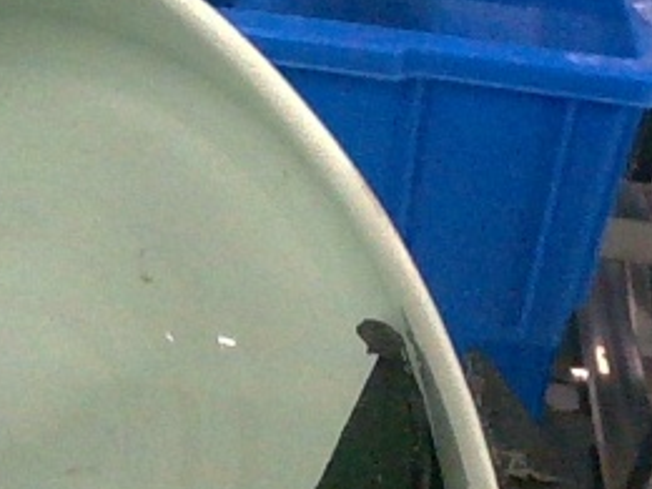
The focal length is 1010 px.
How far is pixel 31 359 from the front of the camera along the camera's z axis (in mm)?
118

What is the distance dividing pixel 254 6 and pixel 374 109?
43.7 centimetres

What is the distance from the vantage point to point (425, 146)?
45.2cm

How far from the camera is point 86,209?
0.363 ft

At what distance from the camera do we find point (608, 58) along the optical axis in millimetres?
421

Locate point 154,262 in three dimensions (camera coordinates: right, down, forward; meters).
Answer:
(-0.019, 0.002, 0.110)

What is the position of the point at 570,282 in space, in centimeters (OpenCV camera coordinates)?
(12.1, 1.8, 49.6)

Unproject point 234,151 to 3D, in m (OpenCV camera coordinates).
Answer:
(-0.009, -0.009, 0.099)

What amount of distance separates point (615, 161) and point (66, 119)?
38.2 centimetres

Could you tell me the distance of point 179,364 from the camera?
0.372 ft

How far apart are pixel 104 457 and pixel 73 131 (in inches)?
1.51

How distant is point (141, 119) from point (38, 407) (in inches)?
1.51

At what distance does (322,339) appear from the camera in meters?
0.101

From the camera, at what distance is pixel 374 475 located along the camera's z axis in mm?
78

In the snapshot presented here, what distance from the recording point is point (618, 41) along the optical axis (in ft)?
1.553

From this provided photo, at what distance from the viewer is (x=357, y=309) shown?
0.095 m

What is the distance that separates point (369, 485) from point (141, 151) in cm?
4.5

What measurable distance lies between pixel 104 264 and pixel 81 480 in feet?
0.085
